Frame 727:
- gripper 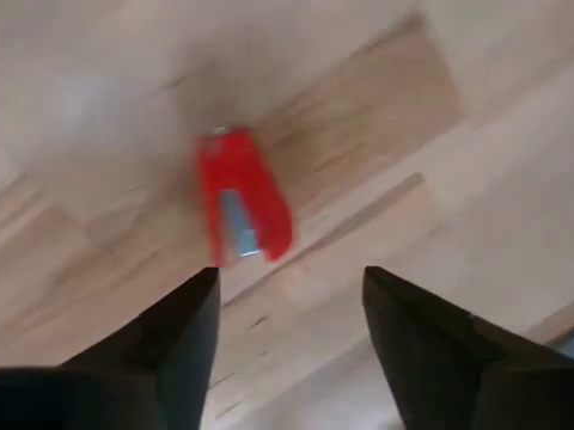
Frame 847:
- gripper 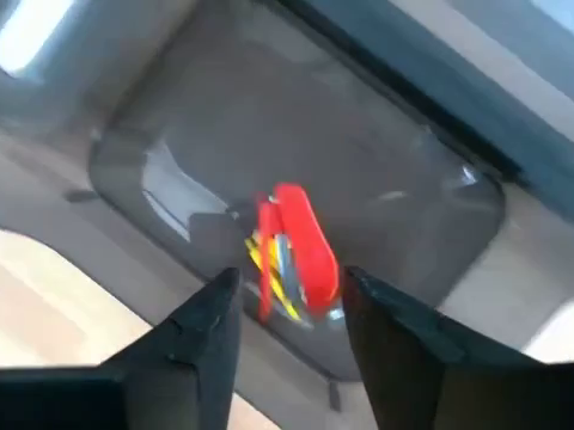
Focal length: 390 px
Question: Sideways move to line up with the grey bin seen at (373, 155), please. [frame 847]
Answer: 40 mm right

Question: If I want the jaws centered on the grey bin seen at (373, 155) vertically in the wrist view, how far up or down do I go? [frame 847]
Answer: 19 mm up

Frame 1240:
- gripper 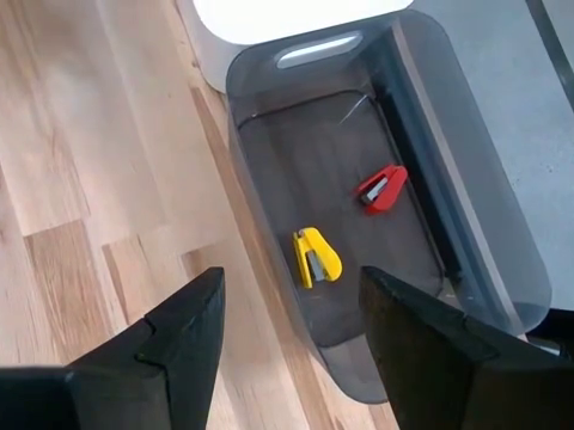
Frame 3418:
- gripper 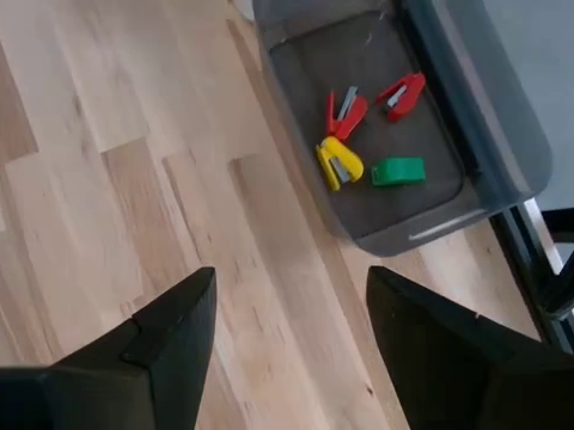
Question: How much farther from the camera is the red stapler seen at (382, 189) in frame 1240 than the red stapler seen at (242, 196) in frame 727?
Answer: 169 mm

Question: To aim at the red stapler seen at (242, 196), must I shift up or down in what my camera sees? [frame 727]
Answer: Up

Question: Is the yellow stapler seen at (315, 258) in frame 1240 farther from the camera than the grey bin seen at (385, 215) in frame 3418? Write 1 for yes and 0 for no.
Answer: 0

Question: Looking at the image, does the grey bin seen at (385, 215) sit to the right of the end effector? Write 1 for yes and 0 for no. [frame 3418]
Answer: 1

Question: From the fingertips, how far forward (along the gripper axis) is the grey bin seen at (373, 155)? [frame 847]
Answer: 78 mm

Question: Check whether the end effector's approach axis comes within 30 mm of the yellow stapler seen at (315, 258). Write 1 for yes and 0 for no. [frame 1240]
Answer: 0

